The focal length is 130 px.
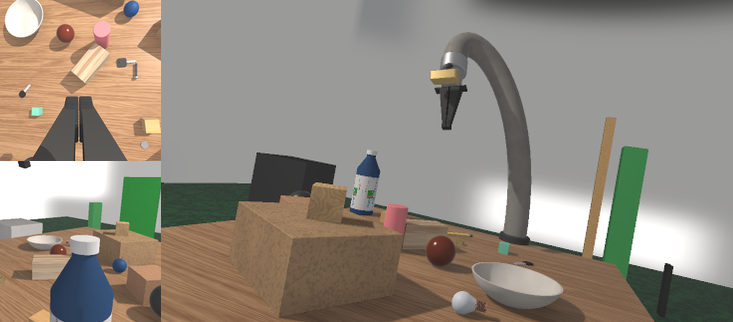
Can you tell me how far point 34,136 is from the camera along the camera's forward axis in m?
0.404

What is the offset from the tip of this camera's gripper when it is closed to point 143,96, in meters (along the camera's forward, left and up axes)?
(0.246, -0.181, -0.024)

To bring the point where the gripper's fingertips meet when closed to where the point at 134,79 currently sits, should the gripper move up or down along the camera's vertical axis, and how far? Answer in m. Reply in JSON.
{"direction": "up", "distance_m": 0.024}

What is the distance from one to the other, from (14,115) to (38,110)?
0.337ft

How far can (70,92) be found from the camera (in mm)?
398

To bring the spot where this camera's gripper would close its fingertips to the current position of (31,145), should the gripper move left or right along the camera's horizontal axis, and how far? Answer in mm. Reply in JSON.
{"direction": "left", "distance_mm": 156}

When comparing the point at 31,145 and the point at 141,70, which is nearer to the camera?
the point at 141,70

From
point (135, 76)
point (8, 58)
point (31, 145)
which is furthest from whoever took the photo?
point (8, 58)

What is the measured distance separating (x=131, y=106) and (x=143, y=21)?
258 millimetres

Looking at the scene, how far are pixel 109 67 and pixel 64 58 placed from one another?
0.148 meters

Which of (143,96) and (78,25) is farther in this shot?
(78,25)

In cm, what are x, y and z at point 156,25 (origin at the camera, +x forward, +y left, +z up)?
(37.3, -22.5, 16.4)

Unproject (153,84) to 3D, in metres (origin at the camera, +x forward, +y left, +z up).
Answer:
(0.357, -0.206, -0.012)

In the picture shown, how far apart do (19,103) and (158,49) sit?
18.45 inches

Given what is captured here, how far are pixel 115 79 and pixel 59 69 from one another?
180 mm

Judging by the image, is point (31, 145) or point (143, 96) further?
point (31, 145)

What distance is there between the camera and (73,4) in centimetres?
42.9

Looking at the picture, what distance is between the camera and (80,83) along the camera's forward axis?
0.395 m

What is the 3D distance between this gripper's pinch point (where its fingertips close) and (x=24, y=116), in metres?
0.371

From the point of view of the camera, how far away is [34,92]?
0.421 m

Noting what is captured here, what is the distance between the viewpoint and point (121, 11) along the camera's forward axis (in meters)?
0.397

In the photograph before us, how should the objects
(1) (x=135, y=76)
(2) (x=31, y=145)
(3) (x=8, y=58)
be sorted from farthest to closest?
(3) (x=8, y=58), (2) (x=31, y=145), (1) (x=135, y=76)

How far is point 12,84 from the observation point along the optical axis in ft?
1.441

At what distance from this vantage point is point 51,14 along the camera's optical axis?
1.446 ft

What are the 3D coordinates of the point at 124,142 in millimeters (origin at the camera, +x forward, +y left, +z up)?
(354, -124, -175)

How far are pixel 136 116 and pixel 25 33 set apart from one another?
0.453 meters

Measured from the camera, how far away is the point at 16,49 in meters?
0.451
